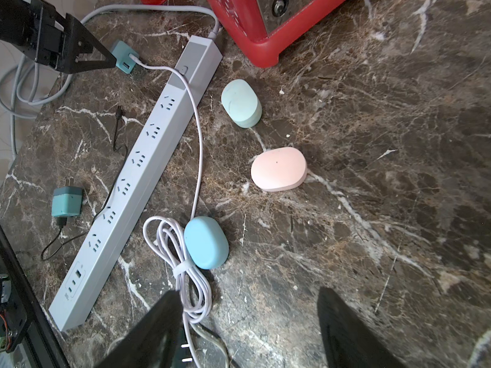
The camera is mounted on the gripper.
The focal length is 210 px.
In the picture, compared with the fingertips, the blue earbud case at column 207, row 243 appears higher.
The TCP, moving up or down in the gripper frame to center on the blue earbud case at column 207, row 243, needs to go 0.07 m down.
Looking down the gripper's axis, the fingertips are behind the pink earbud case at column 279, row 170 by 0.13 m.
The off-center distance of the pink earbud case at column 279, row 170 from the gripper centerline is 0.03 m to the right.
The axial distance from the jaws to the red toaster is 0.22 m.
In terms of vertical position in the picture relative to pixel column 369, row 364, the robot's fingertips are further up.
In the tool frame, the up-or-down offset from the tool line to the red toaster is 0.12 m up.
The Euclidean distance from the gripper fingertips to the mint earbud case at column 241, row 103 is 0.21 m.
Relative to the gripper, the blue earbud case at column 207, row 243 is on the left.
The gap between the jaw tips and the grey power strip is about 0.27 m.
